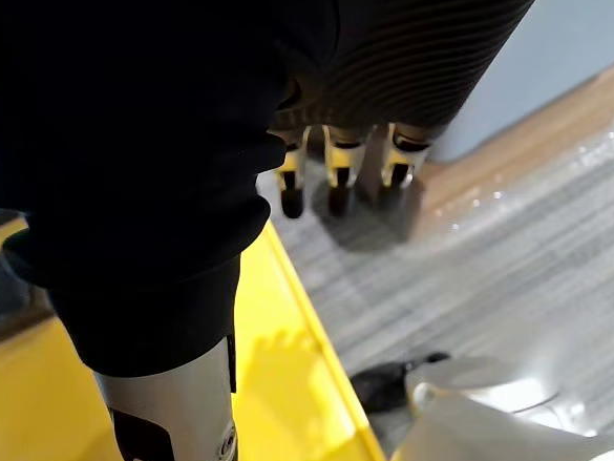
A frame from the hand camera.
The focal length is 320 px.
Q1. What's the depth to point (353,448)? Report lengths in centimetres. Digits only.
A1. 31.2

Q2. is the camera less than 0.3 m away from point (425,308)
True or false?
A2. false

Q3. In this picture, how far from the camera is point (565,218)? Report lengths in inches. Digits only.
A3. 23.0

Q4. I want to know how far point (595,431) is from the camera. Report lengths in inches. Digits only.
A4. 17.5

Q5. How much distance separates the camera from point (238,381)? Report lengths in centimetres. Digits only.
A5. 34.5

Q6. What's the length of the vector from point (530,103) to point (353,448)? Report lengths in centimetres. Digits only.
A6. 48.8

